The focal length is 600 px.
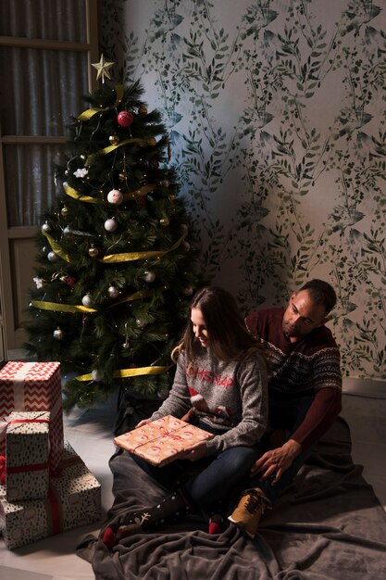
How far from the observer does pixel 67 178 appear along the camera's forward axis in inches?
107

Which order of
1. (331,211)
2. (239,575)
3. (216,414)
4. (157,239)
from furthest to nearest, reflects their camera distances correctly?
(331,211), (157,239), (216,414), (239,575)

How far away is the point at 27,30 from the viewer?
324 cm

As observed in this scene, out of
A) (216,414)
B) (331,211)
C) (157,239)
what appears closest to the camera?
(216,414)

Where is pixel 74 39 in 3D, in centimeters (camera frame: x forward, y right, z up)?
(334, -66, 140)

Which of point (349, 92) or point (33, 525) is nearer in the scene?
point (33, 525)

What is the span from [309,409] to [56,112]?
222cm

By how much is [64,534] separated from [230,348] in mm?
838

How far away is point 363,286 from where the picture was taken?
314 cm

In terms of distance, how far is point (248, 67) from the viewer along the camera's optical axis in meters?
3.11

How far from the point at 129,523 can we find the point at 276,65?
2.29m

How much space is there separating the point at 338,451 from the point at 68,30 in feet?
8.59

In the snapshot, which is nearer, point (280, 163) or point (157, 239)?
point (157, 239)

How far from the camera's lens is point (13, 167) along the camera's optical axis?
11.0 feet

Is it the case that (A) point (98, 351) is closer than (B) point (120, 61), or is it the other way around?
(A) point (98, 351)

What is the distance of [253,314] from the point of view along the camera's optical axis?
250cm

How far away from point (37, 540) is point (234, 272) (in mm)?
1854

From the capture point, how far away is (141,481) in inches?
90.0

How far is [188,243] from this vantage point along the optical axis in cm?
280

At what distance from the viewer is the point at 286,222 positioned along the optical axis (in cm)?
321

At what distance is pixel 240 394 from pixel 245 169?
1535mm

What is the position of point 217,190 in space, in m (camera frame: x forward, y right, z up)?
(3.34, 0.13, 0.56)

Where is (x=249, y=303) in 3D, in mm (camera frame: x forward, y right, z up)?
(3387, 320, -76)
